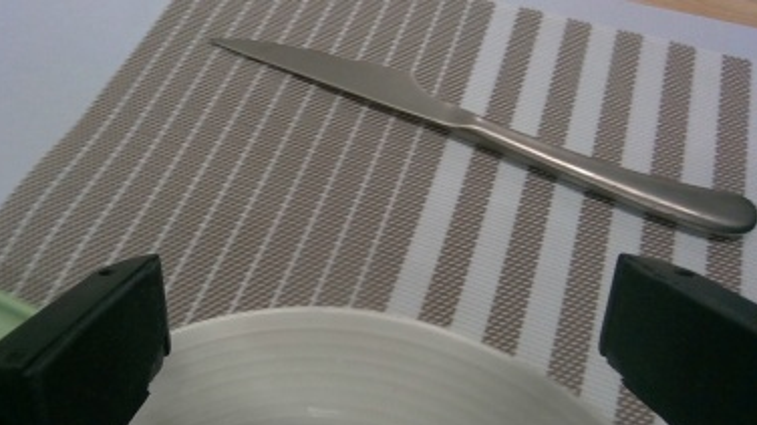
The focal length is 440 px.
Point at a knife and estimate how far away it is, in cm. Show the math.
Position in the image: (478, 125)
Endpoints: (233, 38), (754, 227)
Size in pixels = sqrt((754 - 233)^2 + (227 - 38)^2) = 554 px
Actual size ≈ 22.3 cm
Depth = focal length * actual size / size in pixels = 440 * 22.3 / 554 = 17.7 cm
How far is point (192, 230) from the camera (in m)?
0.165
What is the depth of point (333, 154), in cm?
17.7
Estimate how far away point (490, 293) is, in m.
0.152
